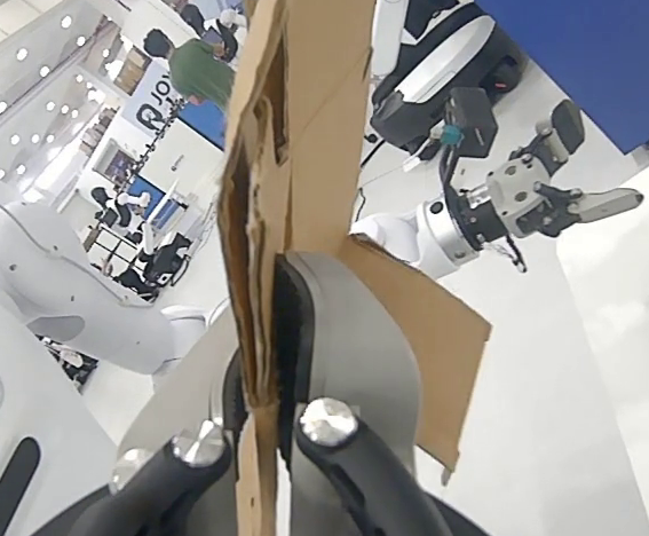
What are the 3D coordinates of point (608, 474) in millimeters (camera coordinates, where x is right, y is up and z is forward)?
(656, -474, 1316)

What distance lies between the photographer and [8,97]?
5.726 m

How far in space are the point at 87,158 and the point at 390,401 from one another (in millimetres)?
6386

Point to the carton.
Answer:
(293, 113)

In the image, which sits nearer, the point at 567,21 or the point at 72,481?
the point at 72,481

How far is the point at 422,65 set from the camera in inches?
112.65

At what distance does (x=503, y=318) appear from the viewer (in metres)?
1.904

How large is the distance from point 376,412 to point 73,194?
6140mm

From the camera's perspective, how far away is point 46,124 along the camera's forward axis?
5914 millimetres

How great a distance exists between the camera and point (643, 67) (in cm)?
149.0

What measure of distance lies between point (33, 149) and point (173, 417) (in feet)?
22.037

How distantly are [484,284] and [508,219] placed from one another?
1.577 metres

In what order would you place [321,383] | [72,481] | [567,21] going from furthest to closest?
[567,21], [72,481], [321,383]

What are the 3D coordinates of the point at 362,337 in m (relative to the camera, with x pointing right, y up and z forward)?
(0.008, -0.013, 0.102)

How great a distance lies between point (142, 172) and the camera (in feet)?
17.496

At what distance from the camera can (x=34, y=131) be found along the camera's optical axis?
5843mm

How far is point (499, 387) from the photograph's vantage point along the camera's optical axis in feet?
5.660
